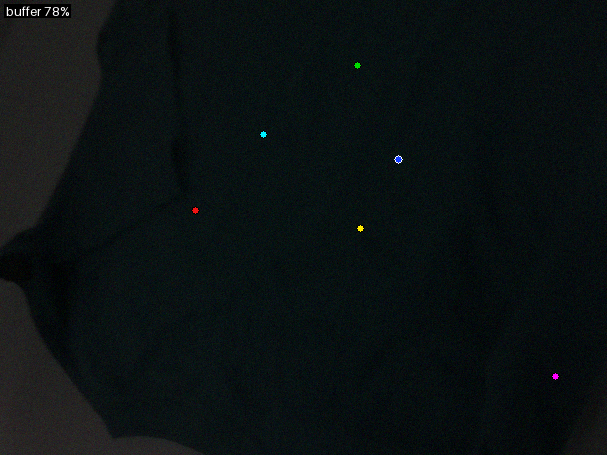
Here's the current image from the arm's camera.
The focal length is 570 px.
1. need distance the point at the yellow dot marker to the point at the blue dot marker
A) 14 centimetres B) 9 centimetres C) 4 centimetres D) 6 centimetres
C
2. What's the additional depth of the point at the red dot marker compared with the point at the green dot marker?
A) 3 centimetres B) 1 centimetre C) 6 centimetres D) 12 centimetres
C
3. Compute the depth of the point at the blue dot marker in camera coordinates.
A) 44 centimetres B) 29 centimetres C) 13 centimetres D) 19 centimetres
B
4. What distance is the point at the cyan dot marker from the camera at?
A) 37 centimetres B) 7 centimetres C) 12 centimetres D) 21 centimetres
A
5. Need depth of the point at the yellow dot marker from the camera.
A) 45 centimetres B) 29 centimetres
B
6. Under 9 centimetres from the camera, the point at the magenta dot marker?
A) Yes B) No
B
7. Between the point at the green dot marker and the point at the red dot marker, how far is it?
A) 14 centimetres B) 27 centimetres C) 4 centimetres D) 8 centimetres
A
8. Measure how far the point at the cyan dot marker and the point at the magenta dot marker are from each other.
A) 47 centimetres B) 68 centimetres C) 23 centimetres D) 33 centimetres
C
